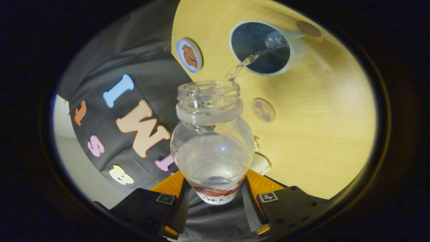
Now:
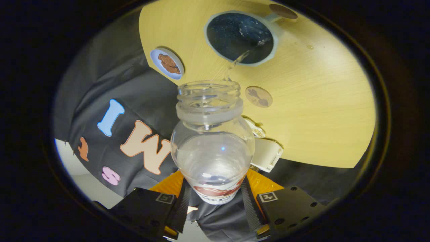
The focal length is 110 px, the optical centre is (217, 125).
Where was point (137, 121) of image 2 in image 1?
[141, 101]
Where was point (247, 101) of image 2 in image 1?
[251, 112]
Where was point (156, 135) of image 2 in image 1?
[155, 120]
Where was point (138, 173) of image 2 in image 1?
[124, 151]
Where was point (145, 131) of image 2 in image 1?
[146, 113]
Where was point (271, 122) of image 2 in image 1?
[267, 138]
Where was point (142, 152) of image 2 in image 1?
[136, 131]
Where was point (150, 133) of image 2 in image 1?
[150, 115]
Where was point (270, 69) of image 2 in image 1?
[282, 85]
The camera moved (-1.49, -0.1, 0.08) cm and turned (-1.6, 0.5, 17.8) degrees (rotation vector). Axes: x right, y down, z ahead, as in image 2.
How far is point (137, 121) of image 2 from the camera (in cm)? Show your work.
Match in image 1: (141, 101)
Lens distortion: too large to triangulate
Estimated depth ≈ 58.0 cm
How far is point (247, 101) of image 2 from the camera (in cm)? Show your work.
Match in image 1: (251, 112)
Lens distortion: too large to triangulate
Estimated depth ≈ 36.7 cm
